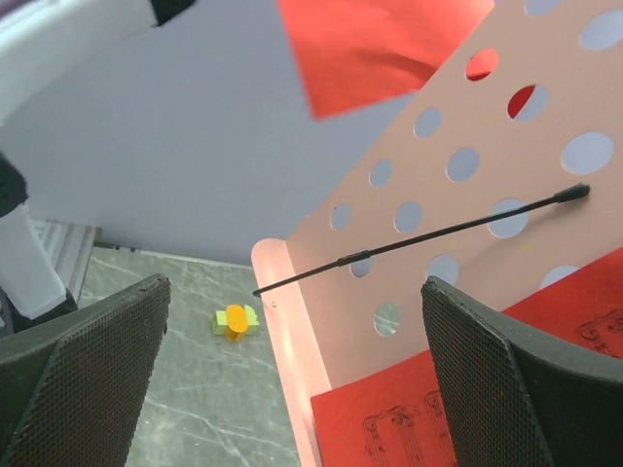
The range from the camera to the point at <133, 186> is 796 mm.
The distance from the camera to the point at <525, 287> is 187 mm.
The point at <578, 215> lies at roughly 179 mm from the camera.
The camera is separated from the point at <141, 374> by 126 mm.
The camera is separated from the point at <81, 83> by 651 mm.
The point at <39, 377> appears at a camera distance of 80 mm.
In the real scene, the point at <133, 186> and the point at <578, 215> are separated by 769 mm, point to point.
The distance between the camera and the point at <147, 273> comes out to 825 mm.
